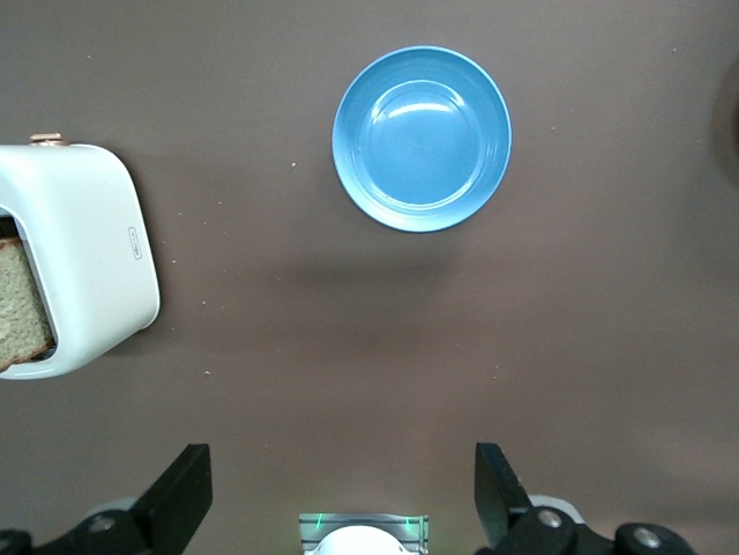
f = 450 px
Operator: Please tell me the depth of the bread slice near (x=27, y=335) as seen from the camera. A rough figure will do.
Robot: 413 millimeters.
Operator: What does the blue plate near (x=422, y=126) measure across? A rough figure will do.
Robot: 197 millimeters.
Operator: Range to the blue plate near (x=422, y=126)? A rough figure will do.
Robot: 509 millimeters.
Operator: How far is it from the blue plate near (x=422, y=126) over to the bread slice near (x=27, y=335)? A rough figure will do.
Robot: 451 millimeters.
